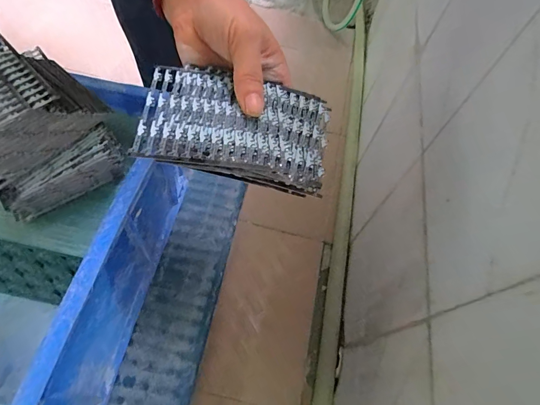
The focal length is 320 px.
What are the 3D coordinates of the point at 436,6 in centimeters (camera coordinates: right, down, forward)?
(24.3, -28.6, 46.7)

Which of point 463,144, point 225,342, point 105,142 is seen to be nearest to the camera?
point 105,142

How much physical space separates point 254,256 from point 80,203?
1.109 ft

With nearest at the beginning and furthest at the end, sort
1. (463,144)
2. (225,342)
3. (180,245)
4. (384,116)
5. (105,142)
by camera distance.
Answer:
(105,142) → (463,144) → (180,245) → (225,342) → (384,116)

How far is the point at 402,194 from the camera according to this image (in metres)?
0.429

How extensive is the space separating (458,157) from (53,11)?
1.327 meters

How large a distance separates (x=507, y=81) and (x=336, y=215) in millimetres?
428

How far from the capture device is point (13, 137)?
23.4 centimetres

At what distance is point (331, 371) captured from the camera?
51.5 centimetres

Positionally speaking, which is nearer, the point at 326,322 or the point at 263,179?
the point at 263,179

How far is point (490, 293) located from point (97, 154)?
1.102 ft

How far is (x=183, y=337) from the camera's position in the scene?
39.7 cm

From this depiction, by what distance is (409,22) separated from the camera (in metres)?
0.579

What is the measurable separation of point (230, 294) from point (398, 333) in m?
0.299

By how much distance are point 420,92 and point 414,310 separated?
296 mm

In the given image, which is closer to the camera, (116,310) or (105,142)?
(105,142)

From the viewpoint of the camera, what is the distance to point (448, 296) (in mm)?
274

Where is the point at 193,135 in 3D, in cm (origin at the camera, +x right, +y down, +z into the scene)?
(-5.0, -4.4, 20.9)

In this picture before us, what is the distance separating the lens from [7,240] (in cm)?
30.8

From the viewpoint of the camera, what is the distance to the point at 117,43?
3.795 feet

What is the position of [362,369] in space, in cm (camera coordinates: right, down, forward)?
(12.2, 22.1, 42.3)

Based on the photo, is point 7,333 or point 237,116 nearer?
point 237,116

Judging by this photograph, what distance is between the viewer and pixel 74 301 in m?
0.250
